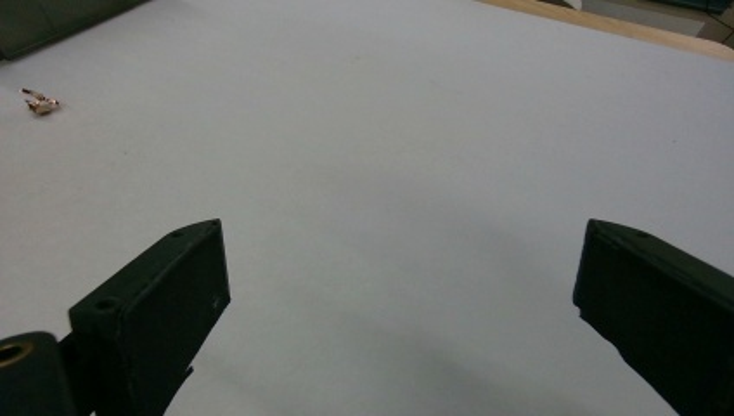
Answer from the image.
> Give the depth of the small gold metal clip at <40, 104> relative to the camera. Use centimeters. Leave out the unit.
20.6
